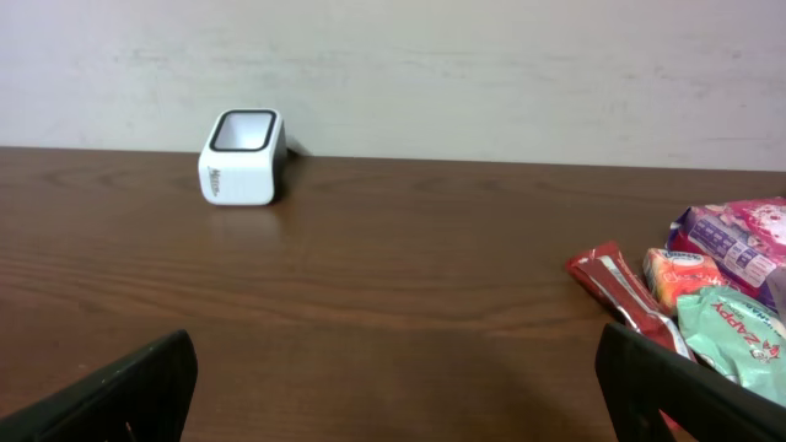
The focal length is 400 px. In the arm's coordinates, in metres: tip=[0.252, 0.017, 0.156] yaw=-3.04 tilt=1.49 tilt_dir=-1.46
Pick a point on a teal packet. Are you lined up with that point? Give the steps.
Teal packet: at (732, 330)
Spot straight below the gripper: below the image
Error right in the image ≈ 0.227 m
Error up in the image ≈ 0.132 m
Image right, in the arm's axes = (cos(yaw), sin(yaw)) = (cos(-3.04), sin(-3.04)) = (-0.995, -0.101)
Image up, in the arm's axes = (-sin(yaw), cos(yaw)) = (0.101, -0.995)
Move = error right * image right + error up * image up = 0.227 * (-0.995, -0.101) + 0.132 * (0.101, -0.995) = (-0.213, -0.154) m
Target = tip + move = (0.252, 0.017) + (-0.213, -0.154) = (0.039, -0.137) m
Distance to move = sqrt((-0.213)^2 + (-0.154)^2) = 0.263 m
Lined up (within 0.02 m)? 0.263 >= 0.02, so no
